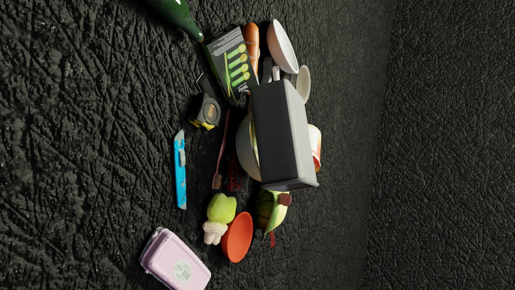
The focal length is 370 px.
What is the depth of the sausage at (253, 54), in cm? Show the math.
Opposite edges: (254, 23), (256, 80)
Actual span parallel to the image plane ≈ 13.3 cm
Span in the image = √((256 − 254)² + (80 − 23)²) = 57 px
Distance from the camera = focal length × actual span / span in the image = 370 × 13.3 / 57 = 86.3 cm
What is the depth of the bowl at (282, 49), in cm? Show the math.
Opposite edges: (272, 20), (296, 73)
Actual span parallel to the image plane ≈ 15.3 cm
Span in the image = √((296 − 272)² + (73 − 20)²) = 58 px
Distance from the camera = focal length × actual span / span in the image = 370 × 15.3 / 58 = 97.6 cm
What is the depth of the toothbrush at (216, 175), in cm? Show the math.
Opposite edges: (229, 108), (215, 189)
Actual span parallel to the image plane ≈ 18.3 cm
Span in the image = √((229 − 215)² + (189 − 108)²) = 82 px
Distance from the camera = focal length × actual span / span in the image = 370 × 18.3 / 82 = 82.6 cm
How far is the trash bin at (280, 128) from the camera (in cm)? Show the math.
Opposite edges: (272, 81), (290, 190)
Actual span parallel to the image plane ≈ 25.3 cm
Span in the image = √((290 − 272)² + (190 − 81)²) = 110 px
Distance from the camera = focal length × actual span / span in the image = 370 × 25.3 / 110 = 85.1 cm
